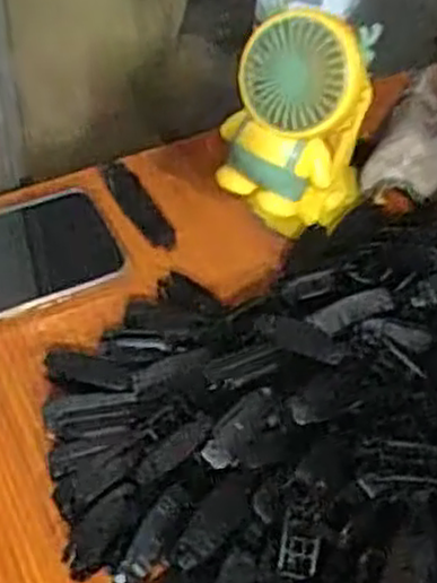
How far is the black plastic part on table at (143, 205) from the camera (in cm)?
54.4
